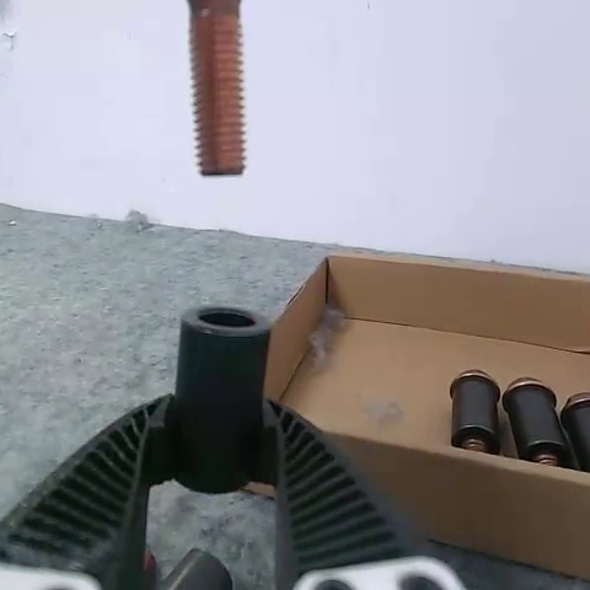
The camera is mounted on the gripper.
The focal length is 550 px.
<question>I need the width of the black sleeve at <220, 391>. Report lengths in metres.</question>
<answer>0.018 metres or so.</answer>
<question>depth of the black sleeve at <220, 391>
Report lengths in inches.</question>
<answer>It's about 4.3 inches away.</answer>
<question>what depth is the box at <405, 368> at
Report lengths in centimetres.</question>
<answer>30.2 centimetres, roughly.</answer>
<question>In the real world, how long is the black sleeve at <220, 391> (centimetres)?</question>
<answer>Best guess, 3.9 centimetres.</answer>
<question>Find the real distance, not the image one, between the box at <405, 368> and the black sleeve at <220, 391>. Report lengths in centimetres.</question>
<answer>Looks like 21.3 centimetres.</answer>
